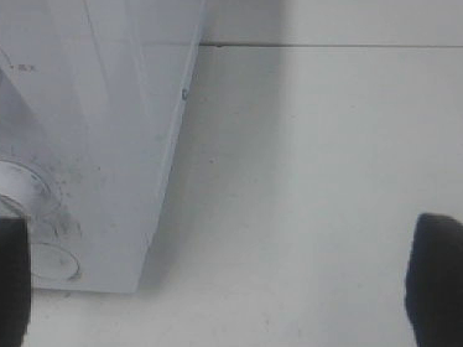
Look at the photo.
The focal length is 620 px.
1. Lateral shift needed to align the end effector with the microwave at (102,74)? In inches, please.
Around 2.0 inches to the left.
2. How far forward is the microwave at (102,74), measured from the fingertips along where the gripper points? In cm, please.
16.5 centimeters from the fingertips.
